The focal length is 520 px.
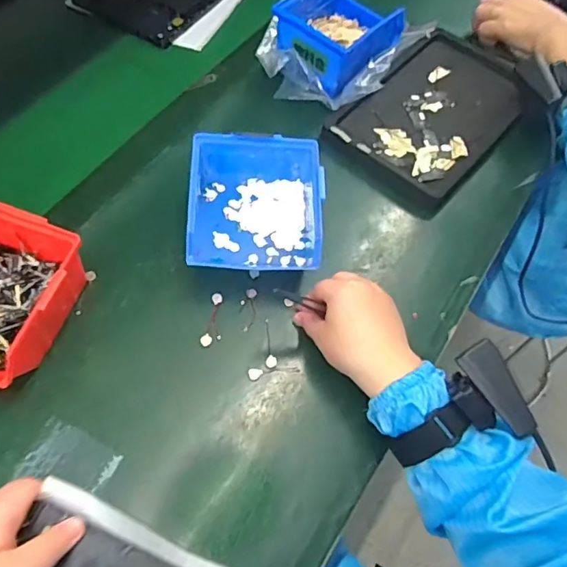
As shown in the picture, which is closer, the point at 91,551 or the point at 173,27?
the point at 91,551

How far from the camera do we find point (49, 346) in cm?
44.1

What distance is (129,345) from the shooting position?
0.47 metres

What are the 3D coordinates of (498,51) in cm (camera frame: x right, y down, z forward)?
(27.2, -29.2, 69.0)

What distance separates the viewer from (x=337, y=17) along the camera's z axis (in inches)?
27.06

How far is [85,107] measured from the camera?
593mm

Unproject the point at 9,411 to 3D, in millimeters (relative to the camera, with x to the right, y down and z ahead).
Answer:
(-225, 105, 418)

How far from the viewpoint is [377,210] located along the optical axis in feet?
1.94

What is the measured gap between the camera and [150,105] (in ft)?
1.97

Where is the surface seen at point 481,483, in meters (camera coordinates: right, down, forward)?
(0.135, 0.137, 0.358)

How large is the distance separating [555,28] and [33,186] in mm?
612

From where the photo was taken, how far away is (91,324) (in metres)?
0.47

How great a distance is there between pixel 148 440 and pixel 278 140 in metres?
0.30

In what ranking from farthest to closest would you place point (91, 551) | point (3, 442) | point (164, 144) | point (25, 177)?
point (164, 144) > point (25, 177) > point (3, 442) > point (91, 551)

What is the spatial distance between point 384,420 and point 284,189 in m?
0.27

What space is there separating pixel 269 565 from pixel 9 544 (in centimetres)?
18.5

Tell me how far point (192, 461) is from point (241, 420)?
0.171 feet

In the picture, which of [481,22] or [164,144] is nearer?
[164,144]

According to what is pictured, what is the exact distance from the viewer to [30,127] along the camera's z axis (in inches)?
22.16

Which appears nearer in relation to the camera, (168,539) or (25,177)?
(168,539)

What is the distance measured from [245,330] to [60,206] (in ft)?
0.72

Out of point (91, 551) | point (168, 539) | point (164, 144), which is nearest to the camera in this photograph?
point (91, 551)

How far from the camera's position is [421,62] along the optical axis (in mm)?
671
